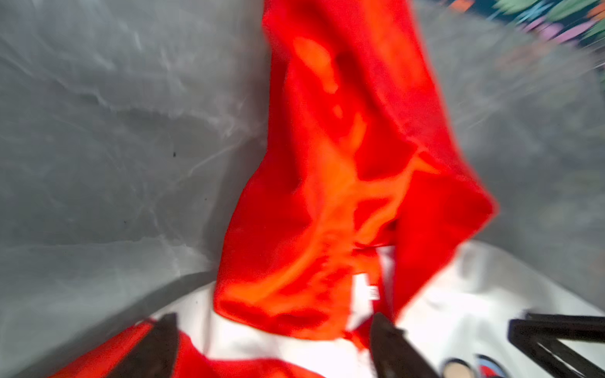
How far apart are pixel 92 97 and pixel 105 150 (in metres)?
0.03

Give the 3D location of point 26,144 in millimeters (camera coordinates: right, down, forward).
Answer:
(-153, -23, 130)

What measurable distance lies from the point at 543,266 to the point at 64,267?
16.77 inches

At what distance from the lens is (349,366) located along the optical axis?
168mm

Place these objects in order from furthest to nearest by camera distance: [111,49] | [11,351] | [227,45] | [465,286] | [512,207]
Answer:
[512,207], [465,286], [227,45], [111,49], [11,351]

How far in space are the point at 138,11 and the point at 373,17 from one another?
6.41 inches

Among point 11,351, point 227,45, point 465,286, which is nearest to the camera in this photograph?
point 11,351

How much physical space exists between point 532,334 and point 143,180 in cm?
25.6

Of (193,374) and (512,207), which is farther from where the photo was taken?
(512,207)

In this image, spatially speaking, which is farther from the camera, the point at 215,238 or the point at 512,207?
the point at 512,207

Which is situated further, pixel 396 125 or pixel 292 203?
pixel 396 125

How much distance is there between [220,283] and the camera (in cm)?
14.3

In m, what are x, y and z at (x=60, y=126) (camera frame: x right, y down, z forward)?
(-0.141, -0.034, 0.138)

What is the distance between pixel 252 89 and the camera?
19.4 centimetres

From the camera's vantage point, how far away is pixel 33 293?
0.12 m

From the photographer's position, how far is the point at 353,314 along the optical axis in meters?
0.18

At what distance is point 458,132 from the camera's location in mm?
288

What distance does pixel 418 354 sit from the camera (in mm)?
78

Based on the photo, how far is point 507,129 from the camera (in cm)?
32.8

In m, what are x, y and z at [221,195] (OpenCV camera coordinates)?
(-0.056, 0.004, 0.171)

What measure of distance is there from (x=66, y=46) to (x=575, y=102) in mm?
609

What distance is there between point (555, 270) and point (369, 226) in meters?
0.26

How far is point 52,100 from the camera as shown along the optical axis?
0.451 feet
